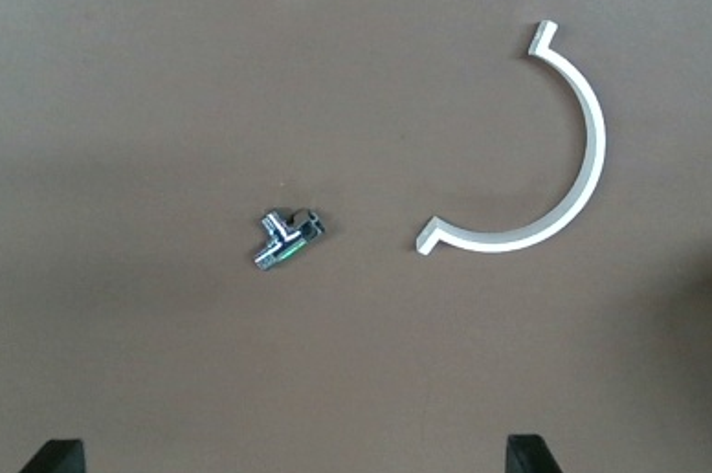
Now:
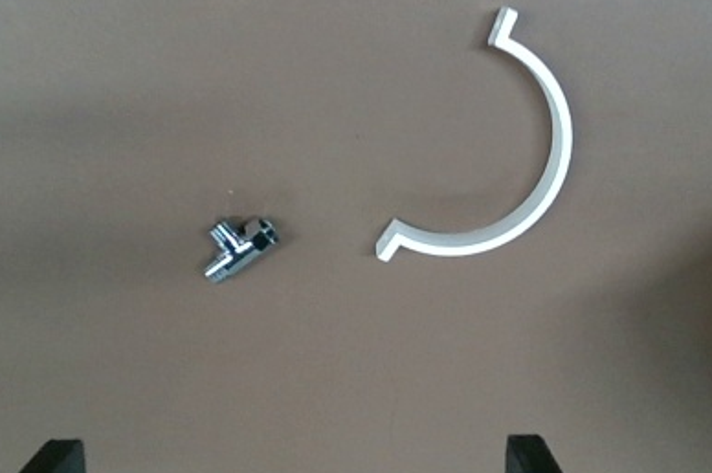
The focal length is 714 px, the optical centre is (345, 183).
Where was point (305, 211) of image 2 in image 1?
[351, 205]
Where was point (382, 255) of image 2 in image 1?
[422, 249]
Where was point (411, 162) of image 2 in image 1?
[453, 162]
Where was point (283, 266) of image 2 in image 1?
[327, 257]
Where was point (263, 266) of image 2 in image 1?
[308, 256]
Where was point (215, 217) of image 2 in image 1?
[266, 207]
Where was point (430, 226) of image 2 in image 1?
[468, 224]
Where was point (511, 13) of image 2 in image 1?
[550, 26]
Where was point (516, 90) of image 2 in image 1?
[554, 98]
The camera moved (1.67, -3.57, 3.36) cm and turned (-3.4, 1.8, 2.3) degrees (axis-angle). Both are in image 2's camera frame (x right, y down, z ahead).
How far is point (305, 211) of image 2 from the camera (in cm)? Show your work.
Match in image 1: (351, 205)
Lens distortion: small
Without the rotation = (351, 205) rotated by (3.4, -1.8, -2.3) degrees = (329, 163)
Disparity in y = 163 - 211 = -48 px
Pixels from centre = 163 - 183 = -20 px
Depth = (focal length * move down - pixels from centre * move ahead) / disparity = (714 * (-3.57) - (-20) * 3.36) / (-48) = (-2548.98 - (-67.2)) / (-48) = -2481.78 / (-48) = 51.7 cm
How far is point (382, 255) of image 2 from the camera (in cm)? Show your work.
Match in image 1: (422, 249)
Lens distortion: small
Without the rotation = (422, 249) rotated by (3.4, -1.8, -2.3) degrees = (401, 204)
Disparity in y = 204 - 255 = -51 px
Pixels from centre = 204 - 183 = 21 px
Depth = (focal length * move down - pixels from centre * move ahead) / disparity = (714 * (-3.57) - 21 * 3.36) / (-51) = (-2548.98 - 70.56) / (-51) = -2619.54 / (-51) = 51.4 cm
